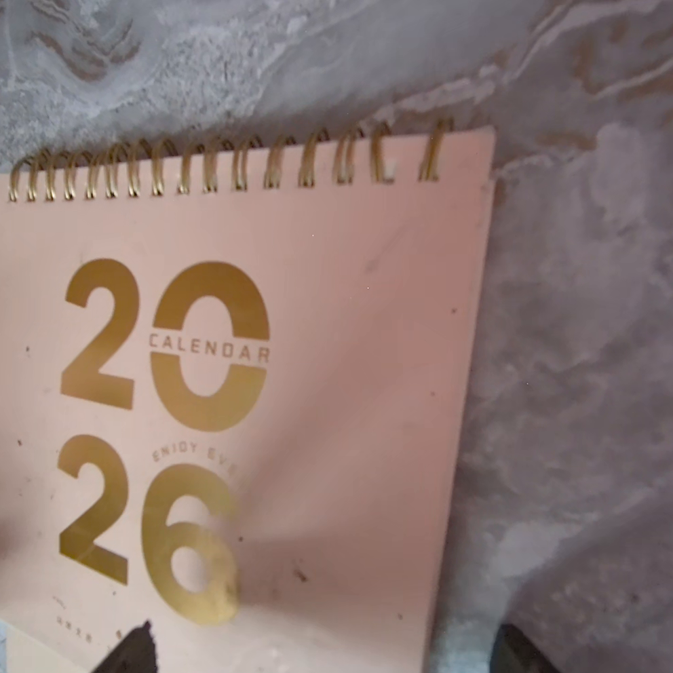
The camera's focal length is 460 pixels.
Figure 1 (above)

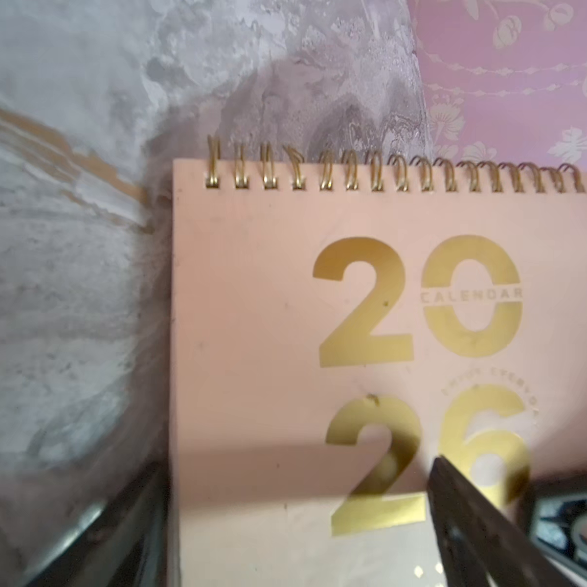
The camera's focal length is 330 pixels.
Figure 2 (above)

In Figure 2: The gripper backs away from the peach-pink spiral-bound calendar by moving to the left.
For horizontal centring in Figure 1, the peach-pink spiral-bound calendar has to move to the right.
